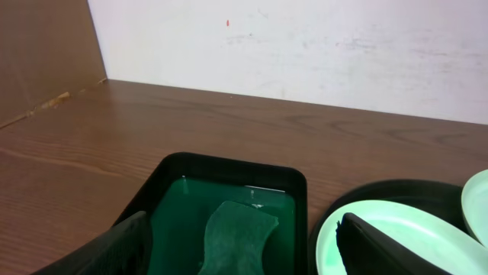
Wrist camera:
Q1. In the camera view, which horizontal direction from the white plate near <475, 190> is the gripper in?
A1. left

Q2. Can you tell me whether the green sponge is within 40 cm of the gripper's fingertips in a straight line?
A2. yes

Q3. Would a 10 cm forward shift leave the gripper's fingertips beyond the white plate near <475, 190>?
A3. no

